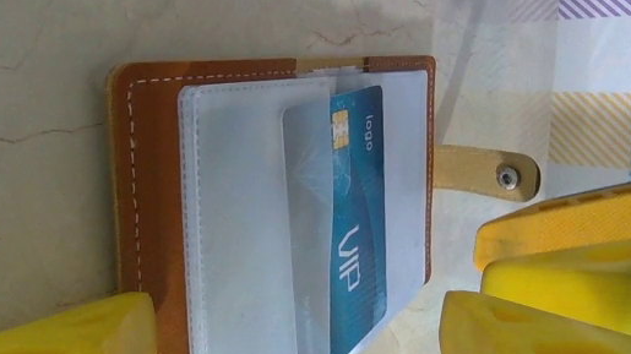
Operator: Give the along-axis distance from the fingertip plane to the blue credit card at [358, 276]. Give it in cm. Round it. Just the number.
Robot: 5
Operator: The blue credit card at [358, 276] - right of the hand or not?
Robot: yes
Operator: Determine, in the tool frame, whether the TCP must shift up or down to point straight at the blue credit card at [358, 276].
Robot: down
